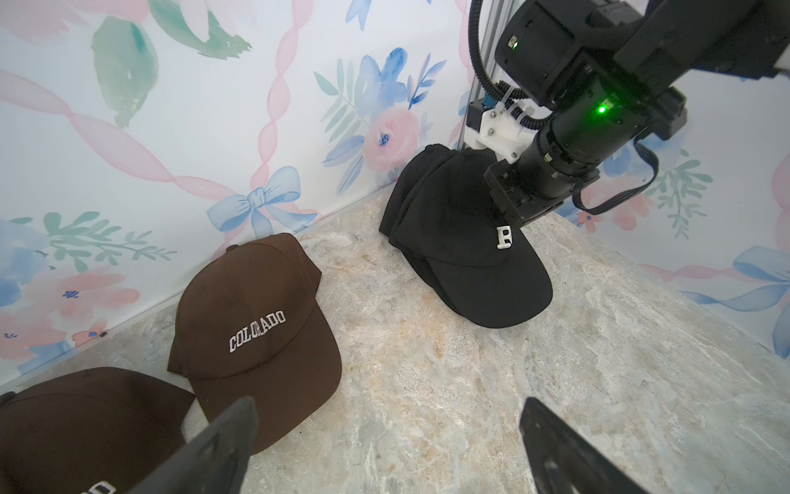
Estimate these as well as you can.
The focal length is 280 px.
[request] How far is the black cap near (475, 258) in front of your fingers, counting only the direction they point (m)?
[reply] 0.293
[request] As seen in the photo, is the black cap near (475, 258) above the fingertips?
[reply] yes
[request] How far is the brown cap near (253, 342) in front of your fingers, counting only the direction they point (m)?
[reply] 0.176
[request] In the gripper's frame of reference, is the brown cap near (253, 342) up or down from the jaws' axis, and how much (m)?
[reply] 0.142 down
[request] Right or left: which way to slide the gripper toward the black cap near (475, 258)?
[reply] right
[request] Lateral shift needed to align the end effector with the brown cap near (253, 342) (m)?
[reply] 0.155 left
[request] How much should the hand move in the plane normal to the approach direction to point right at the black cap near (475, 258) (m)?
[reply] 0.126 right; 0.104 down
